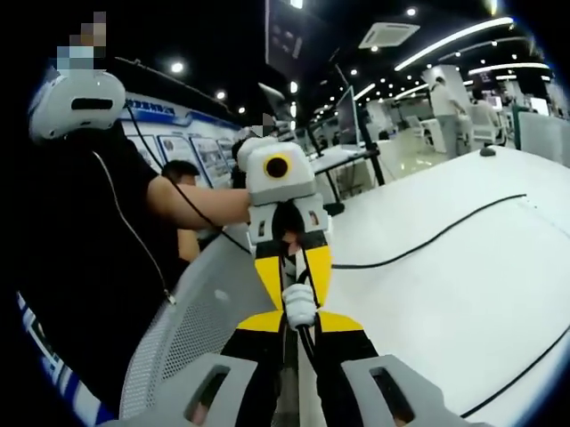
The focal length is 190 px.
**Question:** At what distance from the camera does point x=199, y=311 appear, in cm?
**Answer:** Around 20.5 cm.

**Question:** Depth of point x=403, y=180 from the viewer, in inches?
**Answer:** The depth is 24.6 in.

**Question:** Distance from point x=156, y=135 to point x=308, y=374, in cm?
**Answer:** approx 240.2 cm

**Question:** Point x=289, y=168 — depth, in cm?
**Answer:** It's 19.8 cm away.

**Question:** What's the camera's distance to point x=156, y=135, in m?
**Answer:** I'd estimate 1.581 m.

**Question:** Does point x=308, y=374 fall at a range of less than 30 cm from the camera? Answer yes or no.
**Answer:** yes

